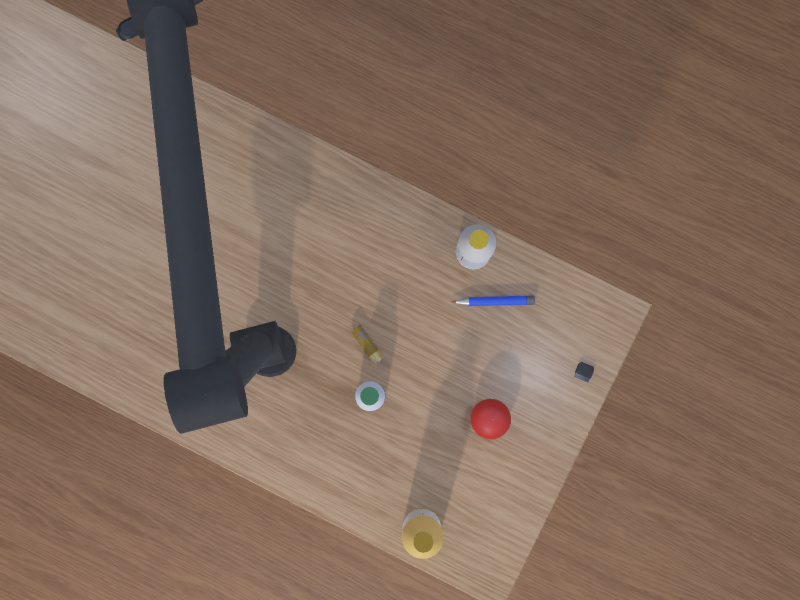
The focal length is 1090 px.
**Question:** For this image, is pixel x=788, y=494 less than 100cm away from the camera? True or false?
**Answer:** False

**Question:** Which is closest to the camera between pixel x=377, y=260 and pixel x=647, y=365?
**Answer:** pixel x=377, y=260

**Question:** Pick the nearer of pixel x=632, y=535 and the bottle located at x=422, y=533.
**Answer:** bottle located at x=422, y=533

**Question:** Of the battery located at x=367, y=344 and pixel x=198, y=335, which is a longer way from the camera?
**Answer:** battery located at x=367, y=344

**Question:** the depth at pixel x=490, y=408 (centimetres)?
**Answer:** 179

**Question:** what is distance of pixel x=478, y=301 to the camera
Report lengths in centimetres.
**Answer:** 185

